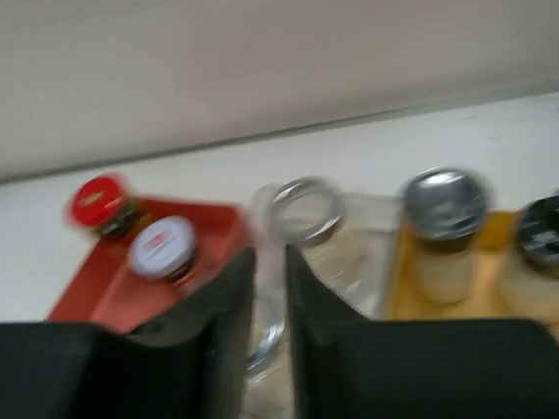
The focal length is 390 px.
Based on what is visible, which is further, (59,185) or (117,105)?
(59,185)

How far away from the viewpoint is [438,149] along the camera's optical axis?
1.537ft

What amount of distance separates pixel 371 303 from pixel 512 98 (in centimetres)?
32.7

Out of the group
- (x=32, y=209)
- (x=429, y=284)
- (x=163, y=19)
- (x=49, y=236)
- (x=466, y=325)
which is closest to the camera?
(x=466, y=325)

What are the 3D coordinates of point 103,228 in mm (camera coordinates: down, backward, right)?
(18, -387, -175)

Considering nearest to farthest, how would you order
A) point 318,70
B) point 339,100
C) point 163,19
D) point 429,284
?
point 429,284, point 163,19, point 318,70, point 339,100

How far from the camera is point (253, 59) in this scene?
50.2cm

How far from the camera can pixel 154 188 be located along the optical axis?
1.907 ft

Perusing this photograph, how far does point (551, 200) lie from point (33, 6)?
1.880 ft

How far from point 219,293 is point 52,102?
60.7 cm

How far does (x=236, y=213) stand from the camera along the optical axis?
1.443 ft

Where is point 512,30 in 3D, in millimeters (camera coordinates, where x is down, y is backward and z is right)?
(-212, -448, 275)

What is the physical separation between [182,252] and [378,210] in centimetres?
21.9

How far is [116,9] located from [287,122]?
0.263 meters

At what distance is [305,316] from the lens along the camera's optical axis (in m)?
0.080

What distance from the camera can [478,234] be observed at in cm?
27.4

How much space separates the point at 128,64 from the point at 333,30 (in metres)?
0.275

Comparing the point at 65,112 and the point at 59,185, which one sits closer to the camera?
the point at 65,112

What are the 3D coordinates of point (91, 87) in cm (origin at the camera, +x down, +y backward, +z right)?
(-17.5, -55.3, -26.9)

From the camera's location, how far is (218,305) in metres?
0.088

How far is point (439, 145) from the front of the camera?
472 mm

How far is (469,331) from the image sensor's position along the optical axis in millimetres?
33

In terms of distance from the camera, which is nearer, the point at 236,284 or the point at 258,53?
the point at 236,284
